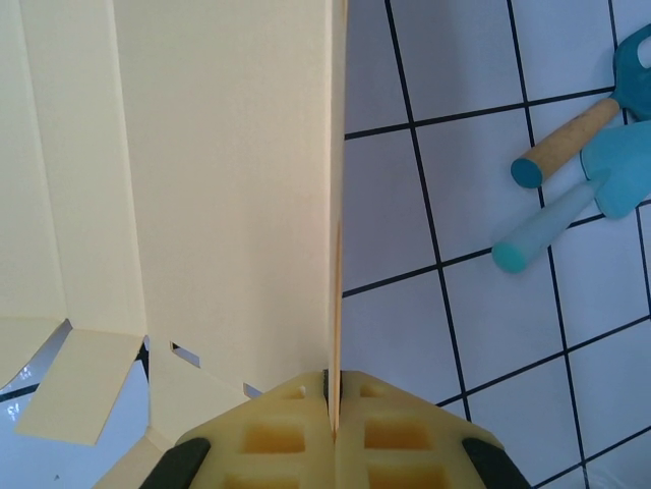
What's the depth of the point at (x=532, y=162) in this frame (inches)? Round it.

around 11 in

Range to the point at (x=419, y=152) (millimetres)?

around 277 mm

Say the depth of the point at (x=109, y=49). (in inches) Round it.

around 5 in

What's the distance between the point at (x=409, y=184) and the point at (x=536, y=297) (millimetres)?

around 141 mm

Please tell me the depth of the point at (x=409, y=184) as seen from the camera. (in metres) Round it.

around 0.28 m

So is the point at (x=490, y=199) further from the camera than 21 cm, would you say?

yes

